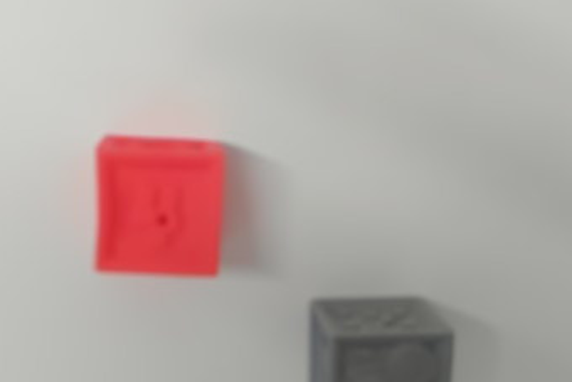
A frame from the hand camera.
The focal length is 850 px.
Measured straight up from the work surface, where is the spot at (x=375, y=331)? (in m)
0.047 m
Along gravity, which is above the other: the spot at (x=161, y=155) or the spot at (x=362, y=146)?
the spot at (x=161, y=155)
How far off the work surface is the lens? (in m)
0.406 m
